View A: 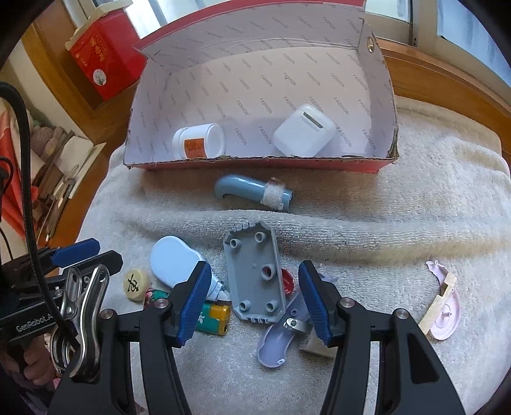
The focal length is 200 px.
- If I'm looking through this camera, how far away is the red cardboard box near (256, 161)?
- about 157 mm
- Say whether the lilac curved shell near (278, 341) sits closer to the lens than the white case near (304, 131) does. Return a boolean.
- true
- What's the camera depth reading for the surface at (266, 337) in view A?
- about 112 mm
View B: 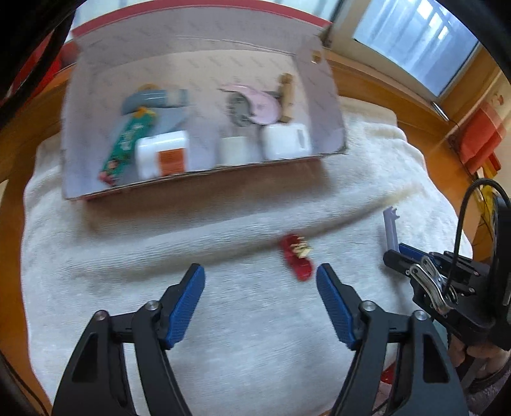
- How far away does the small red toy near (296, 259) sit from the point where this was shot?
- about 166 mm
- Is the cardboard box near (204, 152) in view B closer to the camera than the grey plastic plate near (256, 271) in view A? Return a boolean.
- false
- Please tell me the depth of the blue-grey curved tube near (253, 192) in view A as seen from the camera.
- about 157 mm
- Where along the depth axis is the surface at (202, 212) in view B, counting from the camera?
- about 170 mm
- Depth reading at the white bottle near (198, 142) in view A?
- about 169 mm
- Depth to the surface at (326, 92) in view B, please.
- about 193 mm
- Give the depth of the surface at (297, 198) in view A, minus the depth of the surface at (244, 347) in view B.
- 40 mm
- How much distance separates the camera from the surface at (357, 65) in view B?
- about 290 mm
